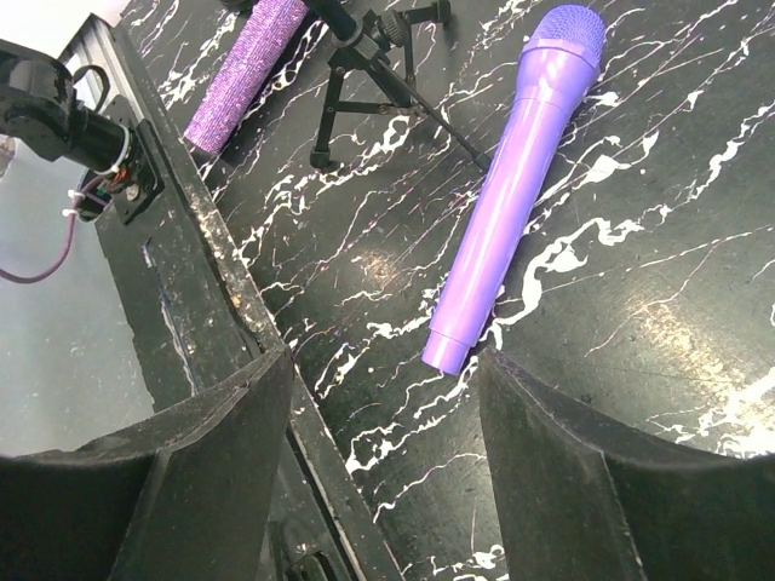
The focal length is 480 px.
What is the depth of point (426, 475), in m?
0.300
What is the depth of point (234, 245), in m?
0.441
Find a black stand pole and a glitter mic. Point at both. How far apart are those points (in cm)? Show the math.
Black stand pole: at (365, 42), depth ≈ 28.5 cm
Glitter mic: at (273, 23), depth ≈ 44.3 cm
Offset in the image plane ≈ 14.0 cm
Depth offset = 44.3 − 28.5 = 15.8 cm
Total distance = √(offset in the image plane² + depth offset²) = √(14.0² + 15.8²) = 21.1 cm
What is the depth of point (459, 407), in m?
0.301
